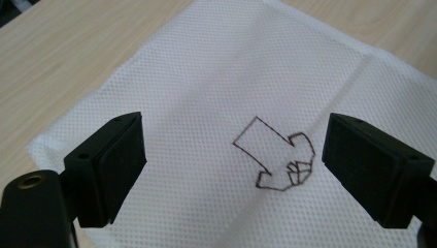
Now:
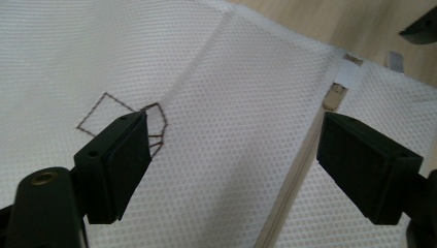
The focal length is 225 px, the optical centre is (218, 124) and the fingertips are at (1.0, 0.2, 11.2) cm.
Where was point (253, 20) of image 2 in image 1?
[393, 65]
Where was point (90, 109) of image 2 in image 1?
[243, 128]
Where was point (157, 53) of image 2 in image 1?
[301, 86]
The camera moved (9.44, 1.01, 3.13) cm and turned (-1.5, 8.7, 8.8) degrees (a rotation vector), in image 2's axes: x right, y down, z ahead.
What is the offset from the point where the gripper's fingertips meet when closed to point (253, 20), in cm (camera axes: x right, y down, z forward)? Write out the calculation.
Match in image 1: (393, 65)
Lens distortion: small
Corrected for the turn = (393, 65) rotated by (1.5, -8.7, -8.8) degrees = (335, 43)
Shift in x = 335 - 253 = 82 px
Pixels from centre = 335 - 218 = 117 px
Depth = (focal length * move right - pixels from centre * move ahead) / shift = (225 * 9.44 - 117 * 3.13) / 82 = (2124 - 366.21) / 82 = 1757.79 / 82 = 21.4 cm
Right of the camera = (x - centre x) * depth / focal length = (253 - 218) * 21.4 / 225 = 3.3 cm
Down from the camera = (y - centre y) * depth / focal length = (20 - 124) * 21.4 / 225 = -9.9 cm
Offset = (right, down, depth) - fingertips = (3.3, -9.9, 21.4) - (1.0, 0.2, 11.2) = (2.3, -10.1, 10.2) cm
Is that point where the fingertips would close? no
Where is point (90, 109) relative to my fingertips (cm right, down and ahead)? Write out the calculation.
Match in image 1: (243, 128)
Lens distortion: small
Corrected for the turn = (243, 128) rotated by (1.5, -8.7, -8.8) degrees = (209, 121)
Shift in x = 209 - 90 = 119 px
Pixels from centre = 209 - 218 = -9 px
Depth = (focal length * move right - pixels from centre * move ahead) / shift = (225 * 9.44 - (-9) * 3.13) / 119 = (2124 - (-28.17)) / 119 = 2152.17 / 119 = 18.1 cm
Right of the camera = (x - centre x) * depth / focal length = (90 - 218) * 18.1 / 225 = -10.3 cm
Down from the camera = (y - centre y) * depth / focal length = (109 - 124) * 18.1 / 225 = -1.2 cm
Offset = (right, down, depth) - fingertips = (-10.3, -1.2, 18.1) - (1.0, 0.2, 11.2) = (-11.3, -1.4, 6.9) cm
Is that point where the fingertips would close? no
